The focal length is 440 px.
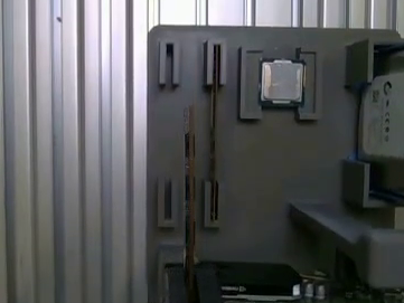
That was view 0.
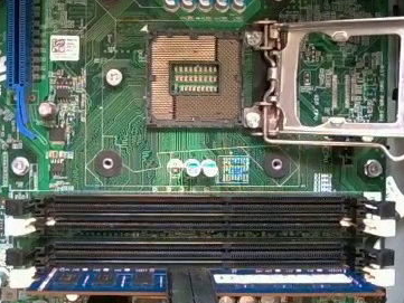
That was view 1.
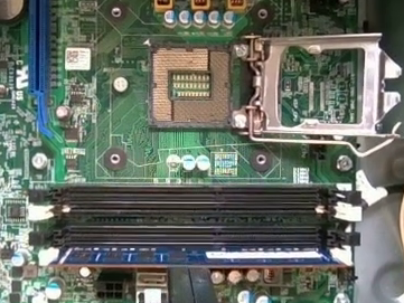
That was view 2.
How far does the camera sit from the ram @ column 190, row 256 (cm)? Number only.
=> 21.4
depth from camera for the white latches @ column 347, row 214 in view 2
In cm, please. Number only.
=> 22.2
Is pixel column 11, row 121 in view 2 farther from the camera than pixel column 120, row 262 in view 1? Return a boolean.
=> true
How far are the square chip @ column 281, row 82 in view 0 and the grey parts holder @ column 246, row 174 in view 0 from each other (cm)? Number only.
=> 7.9
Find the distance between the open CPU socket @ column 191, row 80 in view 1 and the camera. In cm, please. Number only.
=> 19.6
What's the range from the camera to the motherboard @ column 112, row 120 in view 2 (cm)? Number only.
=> 22.5
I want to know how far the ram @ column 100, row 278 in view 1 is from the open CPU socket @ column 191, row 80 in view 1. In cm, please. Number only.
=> 9.4
